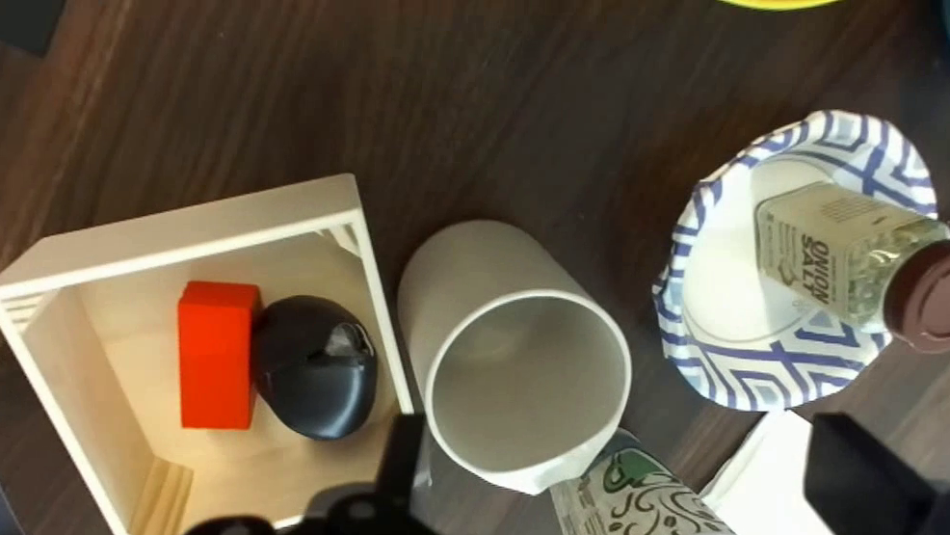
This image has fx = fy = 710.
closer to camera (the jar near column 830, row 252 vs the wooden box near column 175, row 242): The wooden box.
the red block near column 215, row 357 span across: 2.9 centimeters.
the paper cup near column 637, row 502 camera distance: 32.9 centimeters.
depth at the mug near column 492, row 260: 27.4 centimeters.
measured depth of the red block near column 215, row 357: 29.3 centimeters.
